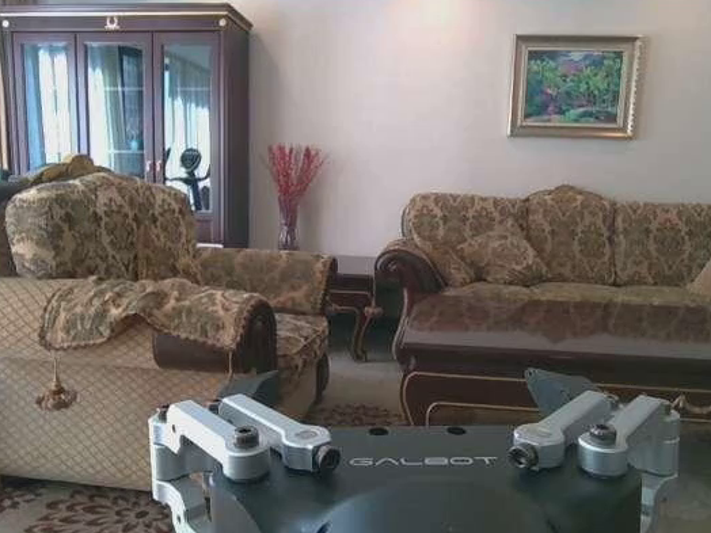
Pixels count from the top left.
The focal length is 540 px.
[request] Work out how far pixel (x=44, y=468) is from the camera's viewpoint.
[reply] 5.5 ft
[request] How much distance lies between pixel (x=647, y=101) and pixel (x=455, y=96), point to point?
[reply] 4.1 ft
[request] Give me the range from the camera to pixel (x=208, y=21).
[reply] 10.9 ft
